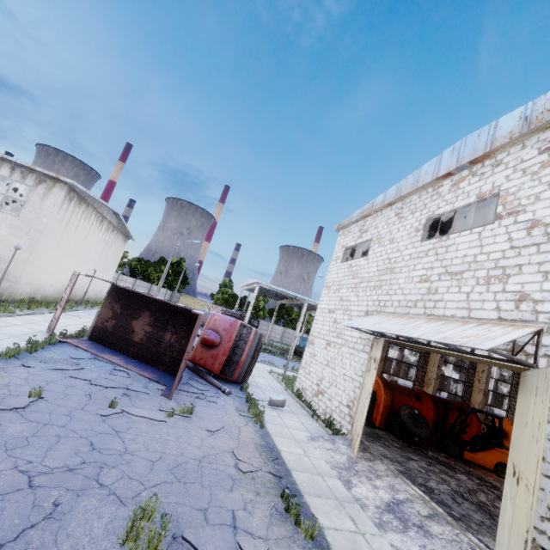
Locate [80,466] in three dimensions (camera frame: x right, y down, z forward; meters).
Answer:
(-3.64, 3.57, 5.14)

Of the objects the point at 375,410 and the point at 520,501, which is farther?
the point at 375,410

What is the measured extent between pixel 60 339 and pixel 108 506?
32.9 feet

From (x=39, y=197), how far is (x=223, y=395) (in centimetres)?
1632

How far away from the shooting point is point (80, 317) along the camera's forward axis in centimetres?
1869

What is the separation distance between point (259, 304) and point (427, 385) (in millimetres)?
46509

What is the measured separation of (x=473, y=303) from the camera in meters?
7.96

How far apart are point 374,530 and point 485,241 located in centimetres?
814

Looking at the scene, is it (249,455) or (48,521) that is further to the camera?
(249,455)

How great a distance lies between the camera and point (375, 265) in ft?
43.8

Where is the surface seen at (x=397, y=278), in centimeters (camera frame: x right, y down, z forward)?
(513, 16, 1152)

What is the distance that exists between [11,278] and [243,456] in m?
17.5

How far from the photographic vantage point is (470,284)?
8273 millimetres

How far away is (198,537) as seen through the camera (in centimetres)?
434

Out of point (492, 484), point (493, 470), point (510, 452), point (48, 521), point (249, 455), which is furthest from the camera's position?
point (493, 470)

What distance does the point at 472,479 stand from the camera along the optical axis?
33.5 ft

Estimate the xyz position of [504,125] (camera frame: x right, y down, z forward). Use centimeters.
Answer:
(729, -478, 876)

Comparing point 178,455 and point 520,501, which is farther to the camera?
point 178,455

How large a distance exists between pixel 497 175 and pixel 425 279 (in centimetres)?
388

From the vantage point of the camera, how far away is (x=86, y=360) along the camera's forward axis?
428 inches

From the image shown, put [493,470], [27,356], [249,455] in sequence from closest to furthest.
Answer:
[249,455] → [27,356] → [493,470]

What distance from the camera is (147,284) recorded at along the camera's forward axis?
159ft

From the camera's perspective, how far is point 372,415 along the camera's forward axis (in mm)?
13844
